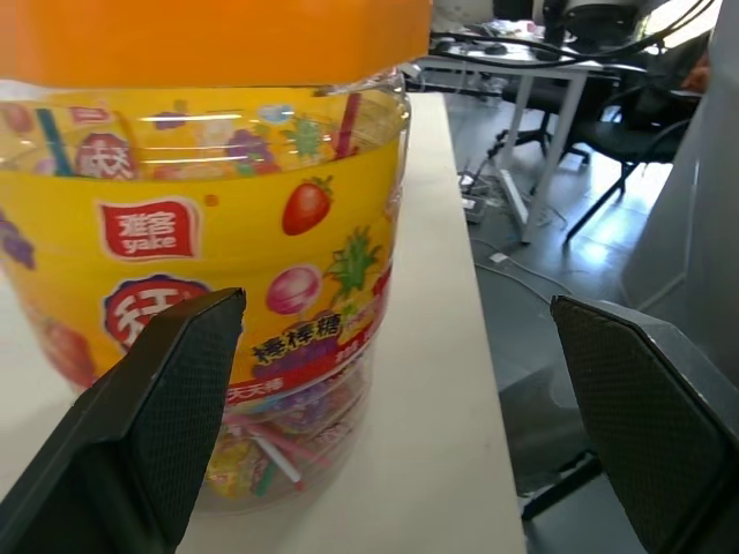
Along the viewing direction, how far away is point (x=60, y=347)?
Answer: 117 millimetres.
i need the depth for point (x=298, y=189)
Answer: 100 millimetres.
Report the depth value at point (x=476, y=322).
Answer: 295 millimetres.
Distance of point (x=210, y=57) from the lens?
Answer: 80 millimetres.
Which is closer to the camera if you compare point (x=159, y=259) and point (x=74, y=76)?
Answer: Point (x=74, y=76).
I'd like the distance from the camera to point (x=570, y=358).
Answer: 95 millimetres.
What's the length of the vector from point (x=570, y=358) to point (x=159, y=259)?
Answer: 90 millimetres.
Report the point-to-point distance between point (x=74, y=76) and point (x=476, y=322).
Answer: 258 millimetres.
